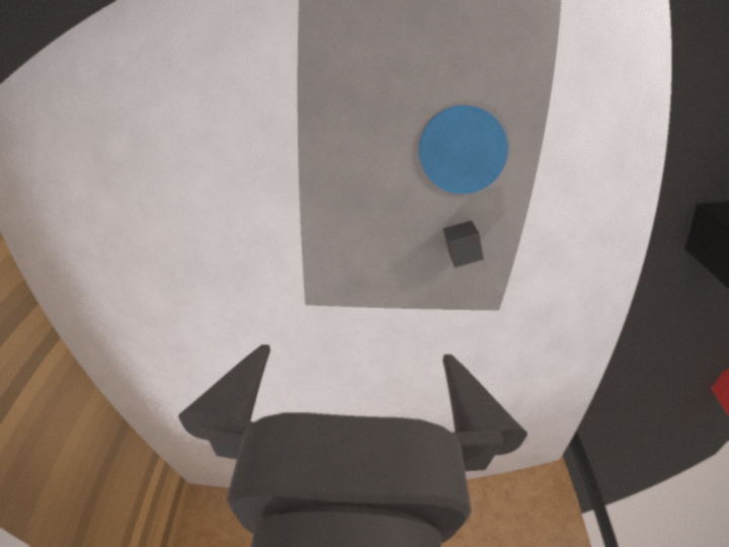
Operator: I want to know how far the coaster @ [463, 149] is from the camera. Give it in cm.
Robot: 34.3 cm
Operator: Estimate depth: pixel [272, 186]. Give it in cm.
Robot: 37.0 cm
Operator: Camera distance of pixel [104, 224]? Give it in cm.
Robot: 38.9 cm
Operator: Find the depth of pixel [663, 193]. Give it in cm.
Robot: 102.1 cm
